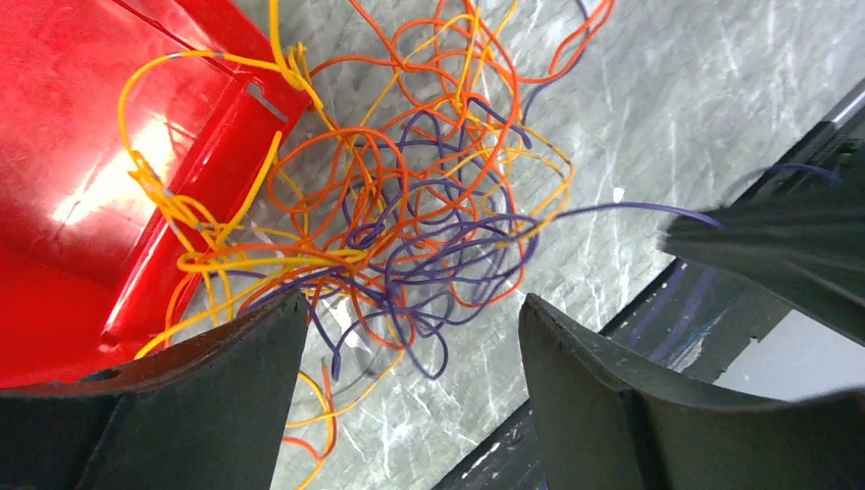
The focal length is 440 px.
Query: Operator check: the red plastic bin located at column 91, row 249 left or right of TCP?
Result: left
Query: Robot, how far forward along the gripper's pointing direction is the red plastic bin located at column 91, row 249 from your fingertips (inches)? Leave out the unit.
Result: 1
